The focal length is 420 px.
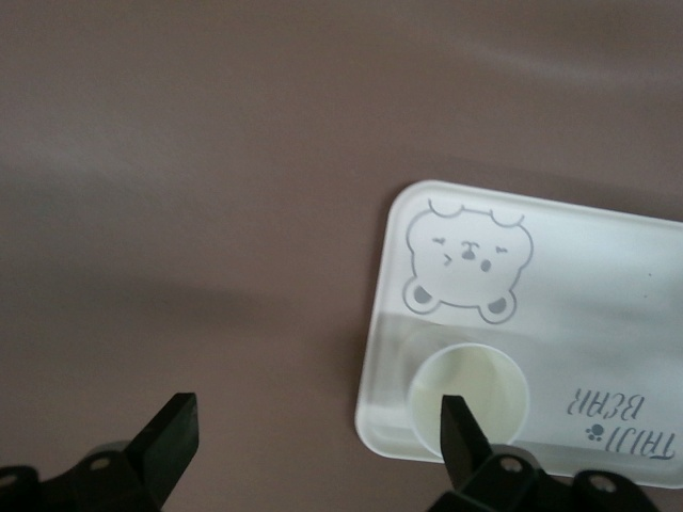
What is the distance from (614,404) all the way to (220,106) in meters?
0.40

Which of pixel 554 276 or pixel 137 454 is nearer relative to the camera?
pixel 137 454

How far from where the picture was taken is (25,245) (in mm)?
307

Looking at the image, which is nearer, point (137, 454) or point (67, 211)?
point (137, 454)

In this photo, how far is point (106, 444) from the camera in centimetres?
32.4

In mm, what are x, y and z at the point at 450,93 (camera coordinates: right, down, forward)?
(81, -129, 316)

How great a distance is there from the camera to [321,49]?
1.007 feet

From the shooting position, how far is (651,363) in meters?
0.35

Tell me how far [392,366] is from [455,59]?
0.798 feet

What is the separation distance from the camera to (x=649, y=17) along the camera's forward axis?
320 millimetres

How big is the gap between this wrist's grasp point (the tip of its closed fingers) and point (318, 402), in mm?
178

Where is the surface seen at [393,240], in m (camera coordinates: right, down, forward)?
(0.037, -0.016, 0.321)

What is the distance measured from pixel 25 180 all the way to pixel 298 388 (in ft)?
0.85

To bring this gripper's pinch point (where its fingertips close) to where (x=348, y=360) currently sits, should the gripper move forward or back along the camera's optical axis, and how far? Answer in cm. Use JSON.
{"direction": "forward", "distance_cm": 16.8}

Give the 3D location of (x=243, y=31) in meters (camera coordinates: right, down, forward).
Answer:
(-0.074, -0.169, 0.302)

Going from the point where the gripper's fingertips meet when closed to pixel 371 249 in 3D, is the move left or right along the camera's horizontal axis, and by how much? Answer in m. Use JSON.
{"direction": "right", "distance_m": 0.031}

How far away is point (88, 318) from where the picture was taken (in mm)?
316

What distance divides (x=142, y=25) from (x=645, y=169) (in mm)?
403

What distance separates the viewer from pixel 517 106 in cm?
32.0

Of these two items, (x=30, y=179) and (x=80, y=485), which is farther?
(x=30, y=179)

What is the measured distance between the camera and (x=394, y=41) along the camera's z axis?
0.31 metres

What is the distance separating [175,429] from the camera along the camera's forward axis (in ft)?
0.44

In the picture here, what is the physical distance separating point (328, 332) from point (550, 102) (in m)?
0.25

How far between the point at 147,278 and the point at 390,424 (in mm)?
222

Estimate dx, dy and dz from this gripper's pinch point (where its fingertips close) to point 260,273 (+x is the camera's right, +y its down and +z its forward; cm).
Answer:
(-5.5, -5.2, 15.6)
